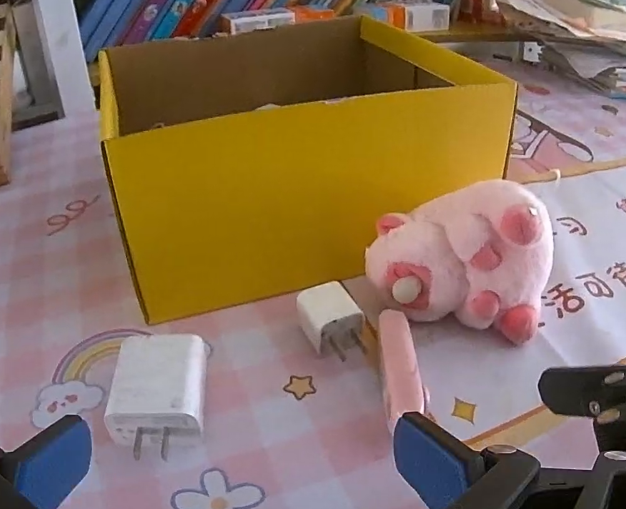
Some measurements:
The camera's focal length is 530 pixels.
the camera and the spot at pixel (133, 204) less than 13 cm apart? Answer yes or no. No
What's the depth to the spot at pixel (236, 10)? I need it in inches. It's 26.5 in away.
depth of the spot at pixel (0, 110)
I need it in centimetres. Its depth is about 44.9 cm.
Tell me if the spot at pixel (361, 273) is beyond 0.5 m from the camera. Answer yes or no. No
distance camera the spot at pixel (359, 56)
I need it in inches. Maybe 18.3 in.
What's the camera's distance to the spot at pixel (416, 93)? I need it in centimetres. Close to 27.0 cm.
